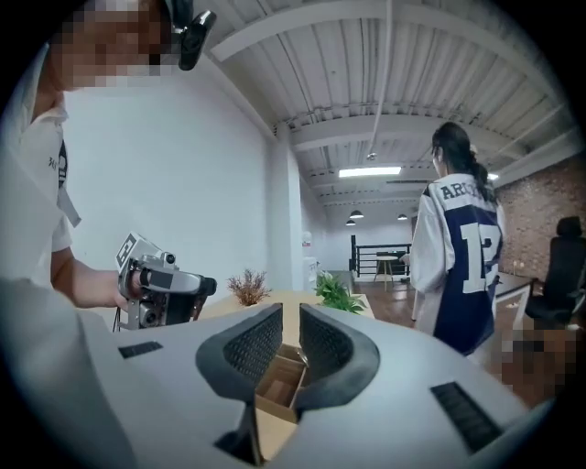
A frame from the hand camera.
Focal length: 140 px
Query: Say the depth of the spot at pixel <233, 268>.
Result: 1.095 metres
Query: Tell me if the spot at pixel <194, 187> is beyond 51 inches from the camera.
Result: no
